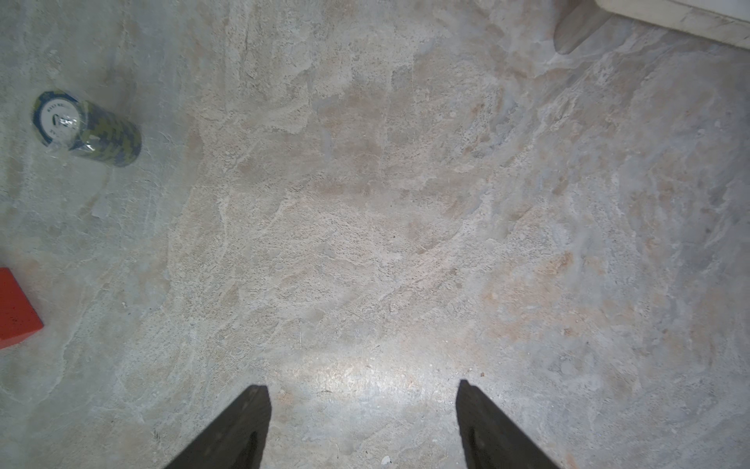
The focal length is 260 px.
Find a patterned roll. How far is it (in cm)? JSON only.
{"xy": [86, 127], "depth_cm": 17.8}
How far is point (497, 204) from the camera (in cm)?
23.0
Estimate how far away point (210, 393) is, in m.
0.234
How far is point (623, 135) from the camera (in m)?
0.228
